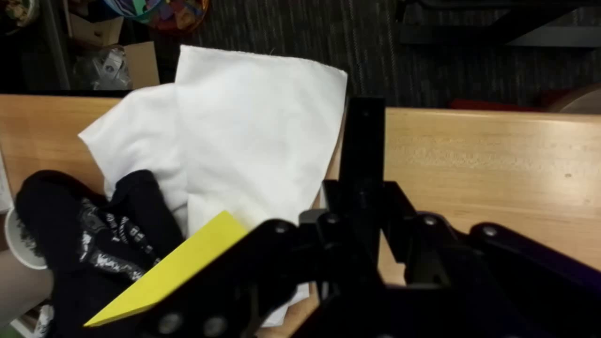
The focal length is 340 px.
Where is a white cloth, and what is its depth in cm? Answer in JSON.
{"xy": [235, 113], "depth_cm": 35.3}
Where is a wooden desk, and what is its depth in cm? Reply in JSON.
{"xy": [498, 160], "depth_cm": 31.3}
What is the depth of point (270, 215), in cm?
36.6
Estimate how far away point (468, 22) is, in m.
1.14
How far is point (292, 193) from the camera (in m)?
0.36
